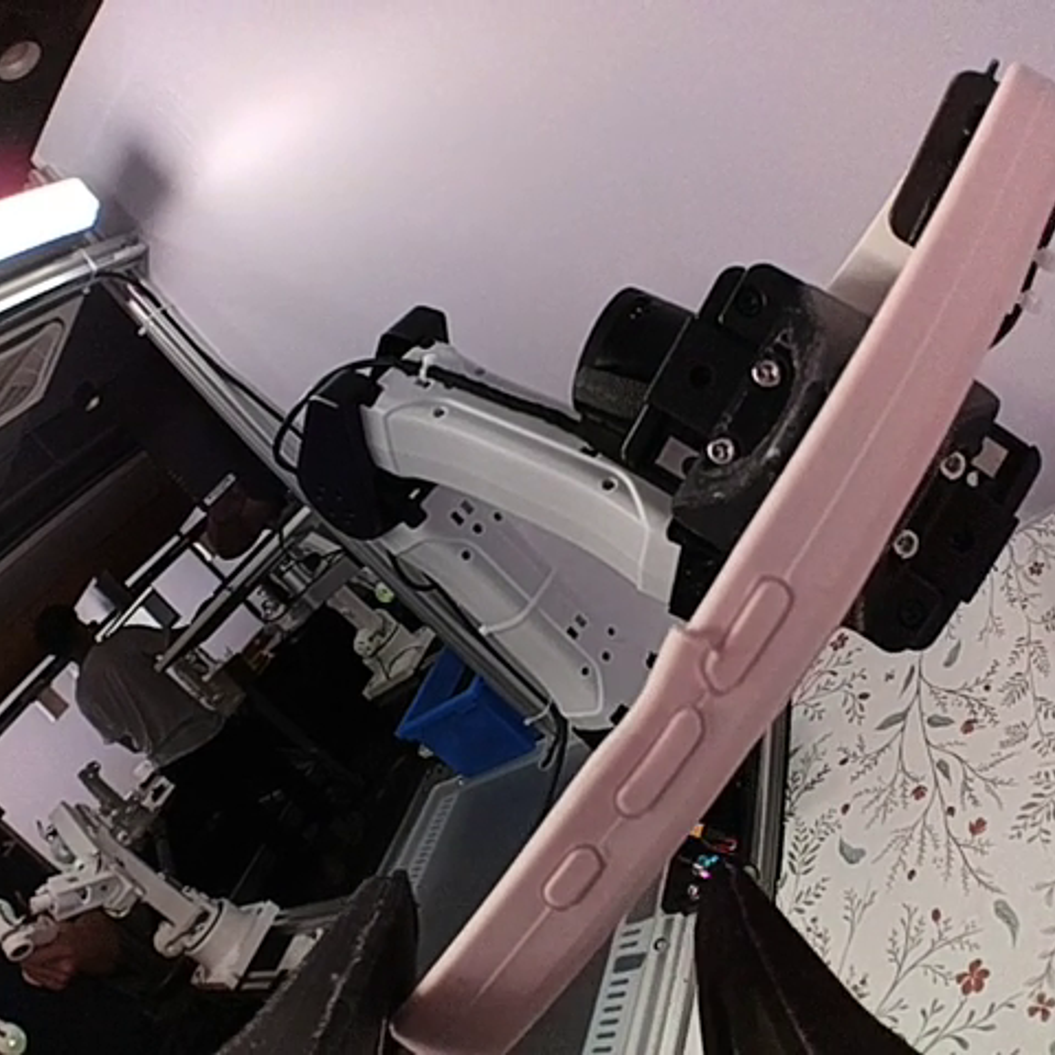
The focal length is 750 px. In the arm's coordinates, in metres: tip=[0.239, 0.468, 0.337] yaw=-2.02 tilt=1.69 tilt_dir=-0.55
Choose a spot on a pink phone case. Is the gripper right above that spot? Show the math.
Pink phone case: pixel (733, 664)
Where the gripper would land: below the picture
Gap right in the picture ~ 0.042 m
Gap up in the picture ~ -0.016 m (measured parallel to the ground, though from here the point appears above the landing spot)
Picture right, in the arm's axes = (cos(yaw), sin(yaw)) = (cos(-2.02), sin(-2.02)) = (-0.434, -0.901)
Picture up, in the arm's axes = (-sin(yaw), cos(yaw)) = (0.901, -0.434)
Move = gap right * picture right + gap up * picture up = 0.042 * (-0.434, -0.901) + (-0.016) * (0.901, -0.434) = (-0.033, -0.031) m
New position = tip + move = (0.239, 0.468) + (-0.033, -0.031) = (0.206, 0.437) m
Length of the move = sqrt((-0.033)**2 + (-0.031)**2) = 0.045 m
Lined up (within 0.02 m)? 0.045 >= 0.02, so no
